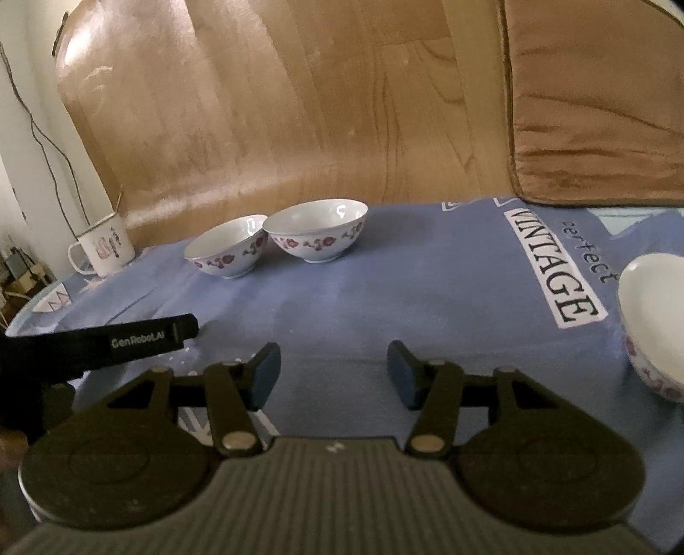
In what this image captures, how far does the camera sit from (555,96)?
0.809 feet

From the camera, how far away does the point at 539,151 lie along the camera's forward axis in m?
0.286

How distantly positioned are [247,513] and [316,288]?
195 millimetres

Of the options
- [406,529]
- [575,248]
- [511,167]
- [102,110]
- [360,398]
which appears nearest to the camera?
[406,529]

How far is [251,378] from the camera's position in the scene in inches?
3.51

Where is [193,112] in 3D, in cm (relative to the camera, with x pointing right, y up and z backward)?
(-20.5, 23.6, -37.0)

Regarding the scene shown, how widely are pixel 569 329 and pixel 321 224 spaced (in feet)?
0.708

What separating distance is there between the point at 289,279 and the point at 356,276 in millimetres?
55

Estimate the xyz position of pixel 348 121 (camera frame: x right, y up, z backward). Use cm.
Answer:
(1.3, 18.7, -34.3)

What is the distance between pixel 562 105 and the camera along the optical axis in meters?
0.249

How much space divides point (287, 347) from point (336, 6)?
1.164 feet

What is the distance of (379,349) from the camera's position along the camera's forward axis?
0.544ft

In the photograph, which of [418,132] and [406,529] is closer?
[406,529]

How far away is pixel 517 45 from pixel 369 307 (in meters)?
0.322

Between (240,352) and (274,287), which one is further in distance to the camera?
(274,287)

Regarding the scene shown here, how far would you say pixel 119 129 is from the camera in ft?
1.313

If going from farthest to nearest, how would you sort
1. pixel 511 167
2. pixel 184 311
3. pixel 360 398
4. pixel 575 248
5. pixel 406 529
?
1. pixel 511 167
2. pixel 184 311
3. pixel 575 248
4. pixel 360 398
5. pixel 406 529

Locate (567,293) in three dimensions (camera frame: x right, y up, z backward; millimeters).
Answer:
(138, -9, -153)

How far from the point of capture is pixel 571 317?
13.8 centimetres

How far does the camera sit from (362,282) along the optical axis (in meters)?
0.222

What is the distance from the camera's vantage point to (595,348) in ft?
0.376

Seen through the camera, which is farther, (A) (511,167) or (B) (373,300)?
(A) (511,167)

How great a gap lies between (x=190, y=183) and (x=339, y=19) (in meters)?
0.323
